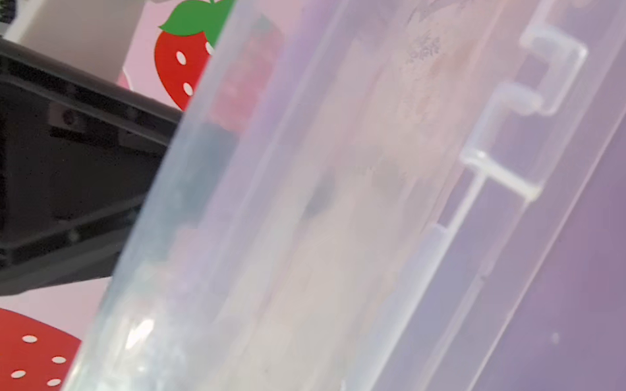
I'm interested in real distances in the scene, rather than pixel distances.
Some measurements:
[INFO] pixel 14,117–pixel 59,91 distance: 14 mm.
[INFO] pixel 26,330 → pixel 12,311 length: 30 mm.
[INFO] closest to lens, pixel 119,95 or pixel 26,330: Pixel 119,95.
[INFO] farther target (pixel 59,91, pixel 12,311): Pixel 12,311.
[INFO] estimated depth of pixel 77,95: 142 mm.
